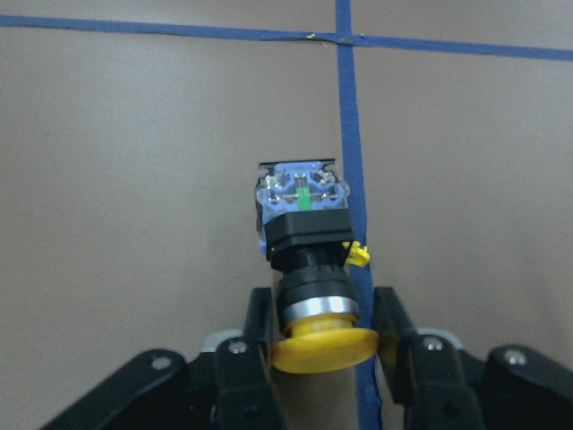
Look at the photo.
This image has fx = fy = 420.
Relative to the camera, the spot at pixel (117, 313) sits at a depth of 16.6 cm.
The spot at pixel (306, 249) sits 15.3 cm from the camera.
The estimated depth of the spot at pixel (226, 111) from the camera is 22.0 cm.
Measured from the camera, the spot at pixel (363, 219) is 19.6 cm away.
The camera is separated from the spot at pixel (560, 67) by 25.9 cm.
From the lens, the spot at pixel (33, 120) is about 20.8 cm away.
